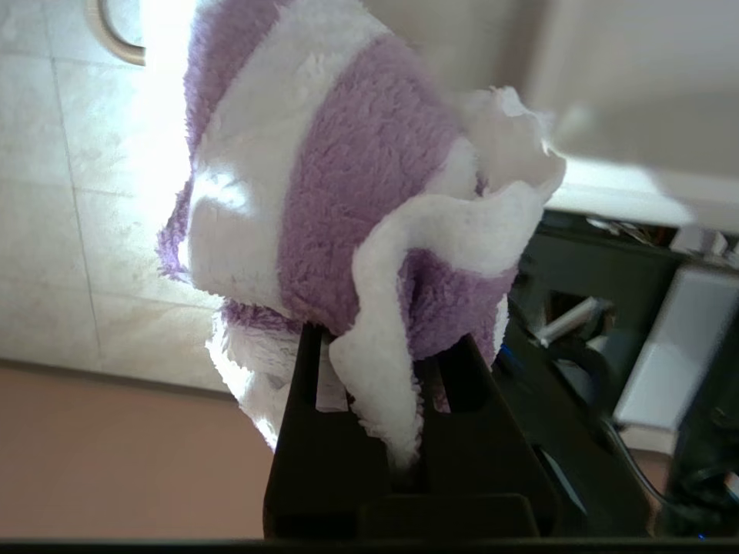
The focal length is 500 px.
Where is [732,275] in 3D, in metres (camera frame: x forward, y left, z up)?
(0.373, -0.257, 0.001)

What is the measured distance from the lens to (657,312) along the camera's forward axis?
1.262ft

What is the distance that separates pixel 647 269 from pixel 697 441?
0.526 feet

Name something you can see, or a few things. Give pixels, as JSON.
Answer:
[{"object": "purple-and-white striped towel", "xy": [329, 185]}]

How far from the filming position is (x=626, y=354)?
40.0cm

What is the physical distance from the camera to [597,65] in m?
0.271

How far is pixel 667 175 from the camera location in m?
0.282

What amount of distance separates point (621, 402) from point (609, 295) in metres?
0.102

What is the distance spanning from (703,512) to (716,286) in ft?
0.695

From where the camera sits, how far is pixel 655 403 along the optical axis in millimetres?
416

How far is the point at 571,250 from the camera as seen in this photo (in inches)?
14.47

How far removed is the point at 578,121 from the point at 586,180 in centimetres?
3.3

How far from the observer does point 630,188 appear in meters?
0.286

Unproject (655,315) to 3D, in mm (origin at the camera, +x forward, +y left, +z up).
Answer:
(386, -211, -29)

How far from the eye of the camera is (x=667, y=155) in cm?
28.2
